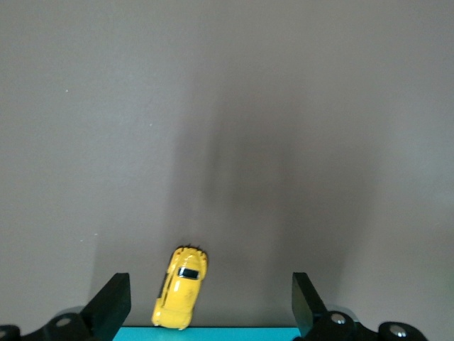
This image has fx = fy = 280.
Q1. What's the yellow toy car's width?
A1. 5 centimeters

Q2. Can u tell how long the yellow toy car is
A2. 11 centimeters

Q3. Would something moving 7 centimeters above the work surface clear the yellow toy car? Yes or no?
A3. yes

